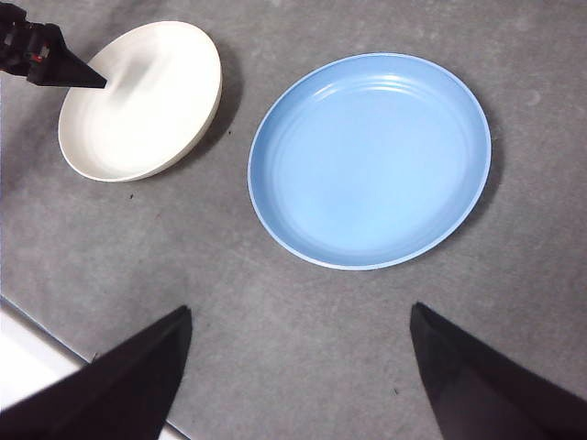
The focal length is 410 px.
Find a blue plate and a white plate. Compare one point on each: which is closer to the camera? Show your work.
Blue plate: at (370, 159), depth ≈ 36.0 cm
White plate: at (127, 130), depth ≈ 45.5 cm
Comparison: 36.0 < 45.5
Closer: blue plate
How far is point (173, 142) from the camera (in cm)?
42.8
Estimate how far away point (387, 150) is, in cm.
35.8
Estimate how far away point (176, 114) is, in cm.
44.1
